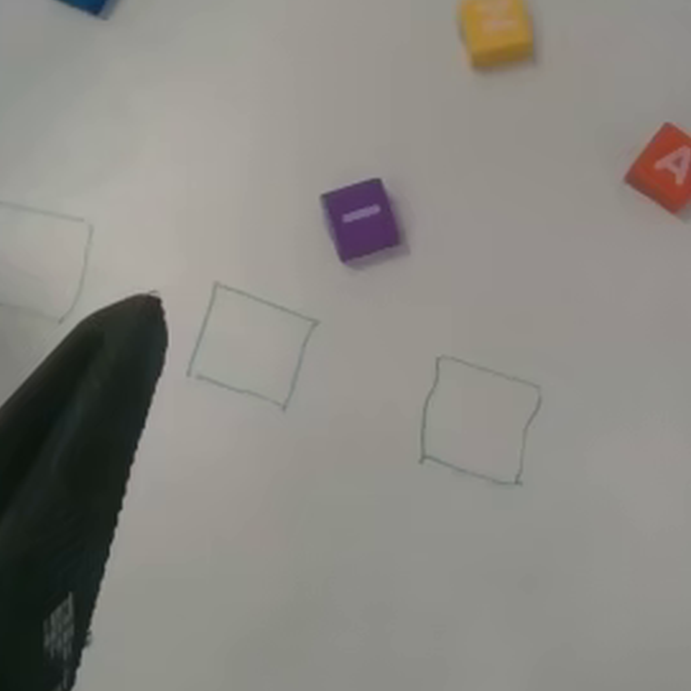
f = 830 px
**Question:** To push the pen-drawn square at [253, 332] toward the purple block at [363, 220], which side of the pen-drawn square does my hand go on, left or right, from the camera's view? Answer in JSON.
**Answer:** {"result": "left"}

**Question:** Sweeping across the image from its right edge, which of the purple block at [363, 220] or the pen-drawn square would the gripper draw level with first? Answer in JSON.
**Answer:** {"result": "the purple block"}

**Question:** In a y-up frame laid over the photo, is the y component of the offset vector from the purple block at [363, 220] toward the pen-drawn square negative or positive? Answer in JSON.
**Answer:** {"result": "negative"}

